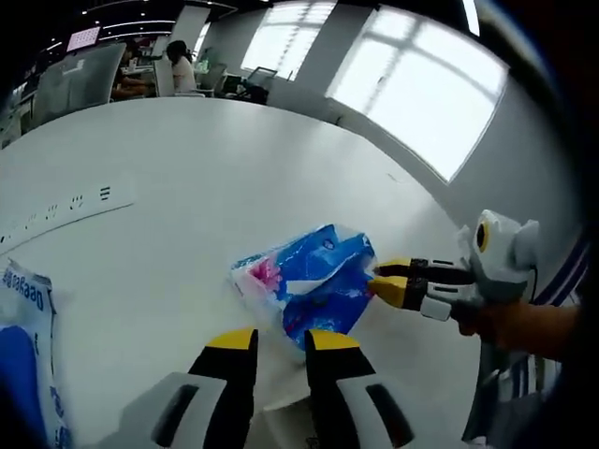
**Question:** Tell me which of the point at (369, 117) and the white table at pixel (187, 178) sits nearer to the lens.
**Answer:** That's the white table at pixel (187, 178).

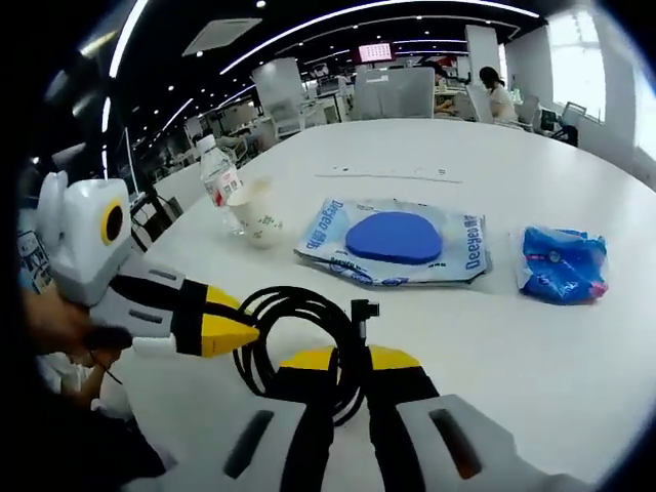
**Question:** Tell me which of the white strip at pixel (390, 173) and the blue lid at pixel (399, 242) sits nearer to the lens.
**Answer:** That's the blue lid.

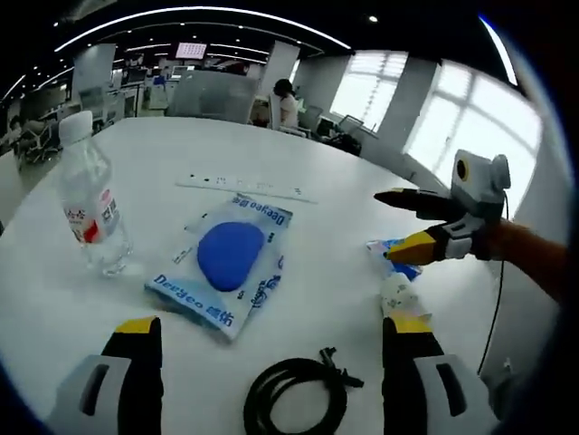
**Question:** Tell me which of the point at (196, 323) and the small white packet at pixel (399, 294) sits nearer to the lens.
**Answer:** That's the point at (196, 323).

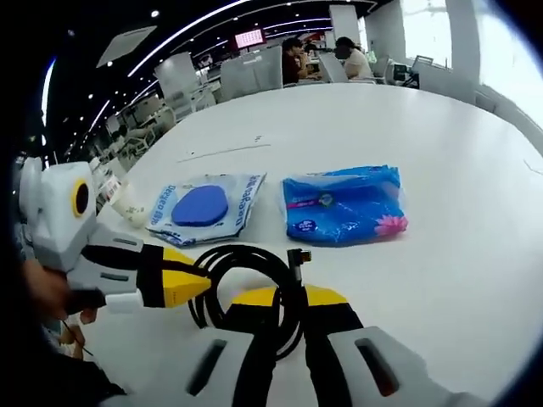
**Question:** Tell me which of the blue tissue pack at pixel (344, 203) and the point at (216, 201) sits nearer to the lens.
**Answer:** That's the blue tissue pack at pixel (344, 203).

